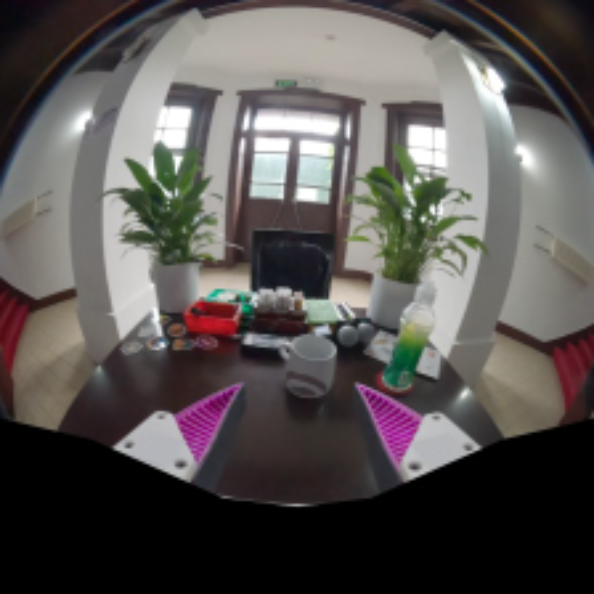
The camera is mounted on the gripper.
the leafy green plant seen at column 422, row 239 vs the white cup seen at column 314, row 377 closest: The white cup
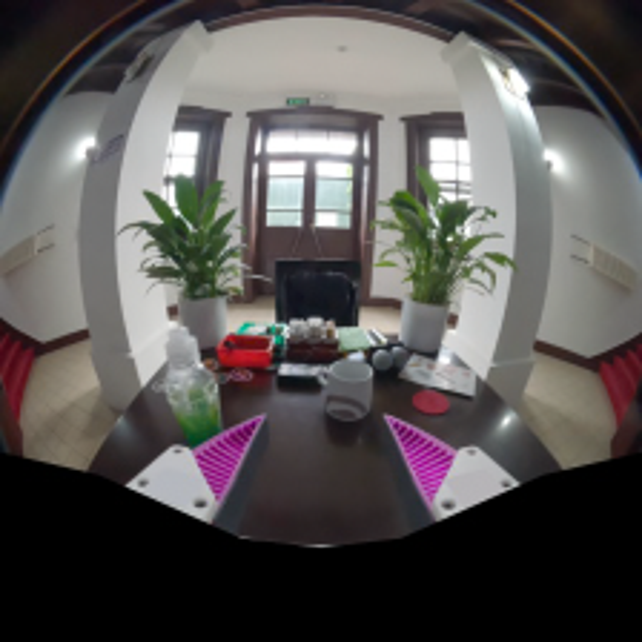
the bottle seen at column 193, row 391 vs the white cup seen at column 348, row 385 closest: The bottle
